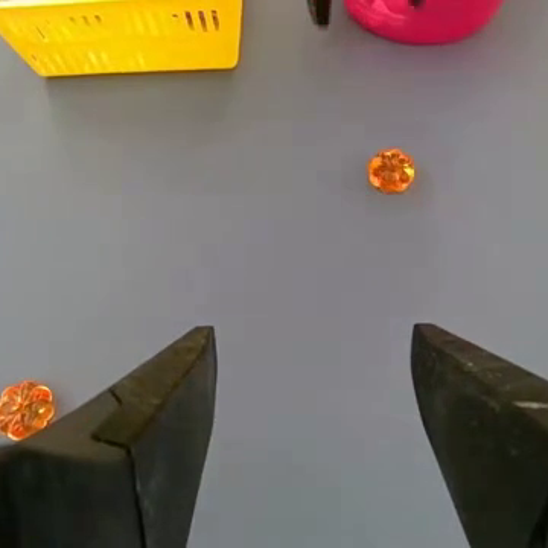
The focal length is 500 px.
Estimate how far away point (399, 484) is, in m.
0.19
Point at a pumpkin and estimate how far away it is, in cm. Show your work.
Pixel: (390, 171)
Opposite edges: (367, 172), (414, 172)
Span in the image = 414 - 367 = 47 px
Real span: about 2.3 cm
Distance = focal length * real span / span in the image = 500 * 2.3 / 47 = 24.5 cm
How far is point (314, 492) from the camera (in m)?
0.19
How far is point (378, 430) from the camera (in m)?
0.20
